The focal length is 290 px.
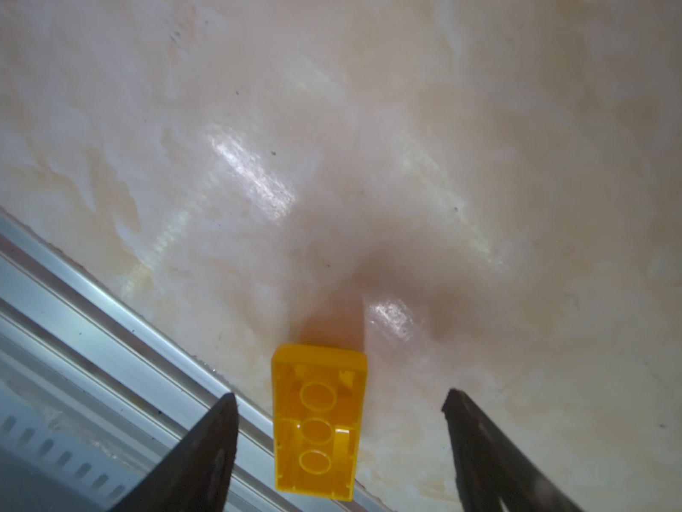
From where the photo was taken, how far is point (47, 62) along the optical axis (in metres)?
0.09

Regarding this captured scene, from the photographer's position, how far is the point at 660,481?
13.3cm

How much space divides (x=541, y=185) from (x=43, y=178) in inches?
6.79

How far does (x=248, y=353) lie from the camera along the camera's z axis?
12.6cm

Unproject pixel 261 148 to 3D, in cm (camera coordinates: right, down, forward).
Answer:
(-2.6, -3.3, 9.3)

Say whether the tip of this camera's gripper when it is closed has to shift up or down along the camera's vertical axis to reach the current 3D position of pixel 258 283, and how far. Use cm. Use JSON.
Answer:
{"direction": "up", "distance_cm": 3.7}

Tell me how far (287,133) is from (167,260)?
67 millimetres

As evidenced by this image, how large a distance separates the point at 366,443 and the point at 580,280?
11.1 centimetres

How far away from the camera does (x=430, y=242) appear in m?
0.10

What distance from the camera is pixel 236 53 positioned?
0.272 feet

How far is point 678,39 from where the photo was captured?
7.3cm

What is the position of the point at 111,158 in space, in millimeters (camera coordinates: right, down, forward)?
(-80, -32, 98)

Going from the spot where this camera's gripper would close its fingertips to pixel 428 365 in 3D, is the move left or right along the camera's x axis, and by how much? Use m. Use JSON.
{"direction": "right", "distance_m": 0.037}

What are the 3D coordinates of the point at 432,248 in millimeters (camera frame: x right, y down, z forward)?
(32, -2, 100)

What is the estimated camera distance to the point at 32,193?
10.6cm

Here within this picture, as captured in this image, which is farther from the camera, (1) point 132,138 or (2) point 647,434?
(2) point 647,434

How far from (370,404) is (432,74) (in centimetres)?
12.2

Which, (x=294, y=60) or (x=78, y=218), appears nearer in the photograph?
(x=294, y=60)

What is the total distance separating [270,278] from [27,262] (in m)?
0.10

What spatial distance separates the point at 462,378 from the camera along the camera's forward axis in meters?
0.12

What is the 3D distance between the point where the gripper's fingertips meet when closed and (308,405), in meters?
0.01

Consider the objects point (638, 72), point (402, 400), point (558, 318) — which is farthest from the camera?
point (402, 400)

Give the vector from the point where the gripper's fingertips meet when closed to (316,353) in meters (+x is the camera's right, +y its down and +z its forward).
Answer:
(-0.008, -0.015, 0.006)

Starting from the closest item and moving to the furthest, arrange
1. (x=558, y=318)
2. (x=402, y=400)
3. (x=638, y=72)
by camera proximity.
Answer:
(x=638, y=72), (x=558, y=318), (x=402, y=400)

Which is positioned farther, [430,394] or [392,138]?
[430,394]

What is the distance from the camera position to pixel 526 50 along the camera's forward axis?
77 millimetres

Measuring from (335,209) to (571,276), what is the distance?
85mm
